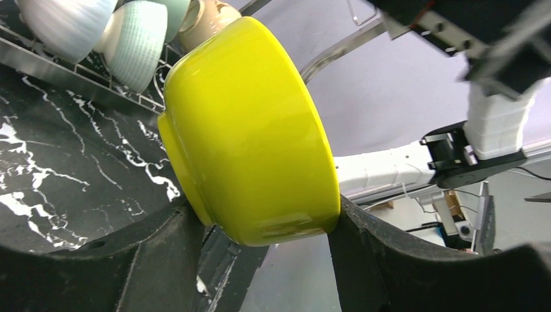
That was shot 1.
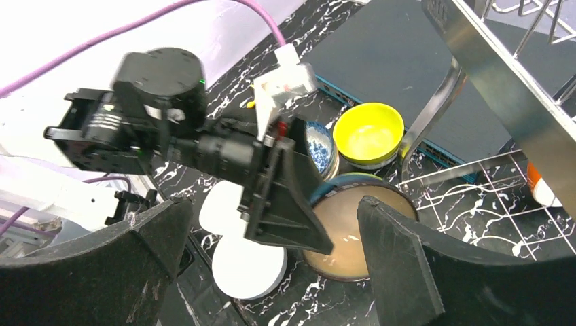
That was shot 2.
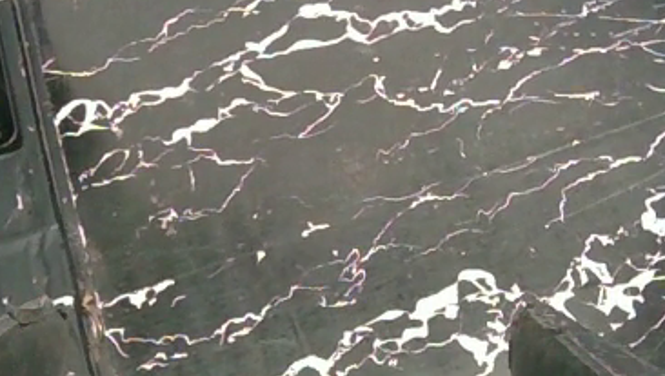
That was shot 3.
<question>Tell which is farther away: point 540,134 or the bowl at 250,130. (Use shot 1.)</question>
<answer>Of point 540,134 and the bowl at 250,130, the one farther from the camera is point 540,134.</answer>
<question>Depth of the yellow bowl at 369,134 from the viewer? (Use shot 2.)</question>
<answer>From the lens, the yellow bowl at 369,134 is about 20.4 in away.</answer>
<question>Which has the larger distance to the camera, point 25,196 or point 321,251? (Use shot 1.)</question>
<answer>Looking at point 25,196 and point 321,251, the one further back is point 321,251.</answer>
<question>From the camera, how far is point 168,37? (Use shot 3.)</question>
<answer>The camera is separated from point 168,37 by 21.0 in.</answer>
